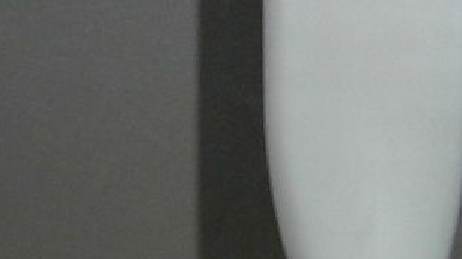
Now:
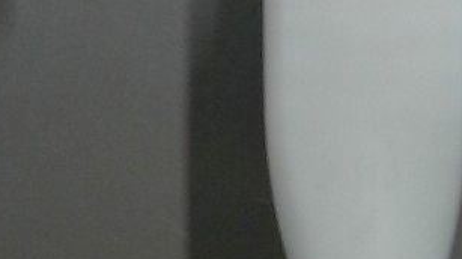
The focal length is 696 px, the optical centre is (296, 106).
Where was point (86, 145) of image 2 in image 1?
[40, 32]
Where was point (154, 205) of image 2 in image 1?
[119, 104]
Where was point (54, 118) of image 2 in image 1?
[2, 0]
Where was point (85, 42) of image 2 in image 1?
out of view
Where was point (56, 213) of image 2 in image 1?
[3, 111]
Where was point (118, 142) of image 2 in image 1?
[77, 30]
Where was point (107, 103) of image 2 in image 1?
out of view
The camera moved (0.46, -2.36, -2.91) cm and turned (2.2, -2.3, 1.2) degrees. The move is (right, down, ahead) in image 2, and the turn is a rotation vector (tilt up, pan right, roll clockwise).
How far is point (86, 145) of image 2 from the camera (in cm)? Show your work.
Match in image 1: (40, 32)
Lens distortion: small
With the camera's turn undone = (40, 32) rotated by (-2.2, 2.3, -1.2) degrees = (71, 65)
Disparity in y = 65 - 145 = -80 px
Pixels from centre = 65 - 106 = -41 px
Depth = (focal length × move down - pixels from centre × move ahead) / disparity = (696 × (-2.36) - (-41) × (-2.91)) / (-80) = (-1642.56 - 119.31) / (-80) = -1761.87 / (-80) = 22.0 cm
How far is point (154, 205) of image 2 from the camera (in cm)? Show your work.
Match in image 1: (119, 104)
Lens distortion: small
With the camera's turn undone = (119, 104) rotated by (-2.2, 2.3, -1.2) degrees = (149, 134)
Disparity in y = 134 - 205 = -71 px
Pixels from centre = 134 - 106 = 28 px
Depth = (focal length × move down - pixels from centre × move ahead) / disparity = (696 × (-2.36) - 28 × (-2.91)) / (-71) = (-1642.56 - (-81.48)) / (-71) = -1561.08 / (-71) = 22.0 cm
